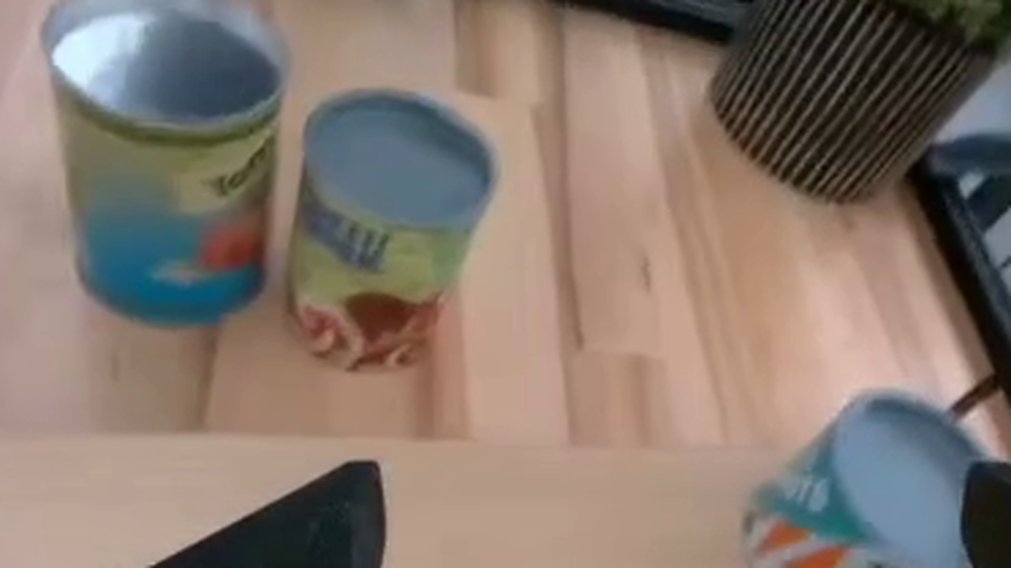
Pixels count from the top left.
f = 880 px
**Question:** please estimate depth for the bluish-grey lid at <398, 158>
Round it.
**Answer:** 29 cm.

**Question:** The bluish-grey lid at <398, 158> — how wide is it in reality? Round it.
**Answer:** Best guess: 6 cm.

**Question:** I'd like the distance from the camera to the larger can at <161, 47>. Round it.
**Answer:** 26 cm.

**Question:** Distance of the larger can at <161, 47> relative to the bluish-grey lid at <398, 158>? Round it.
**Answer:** Somewhere around 8 cm.

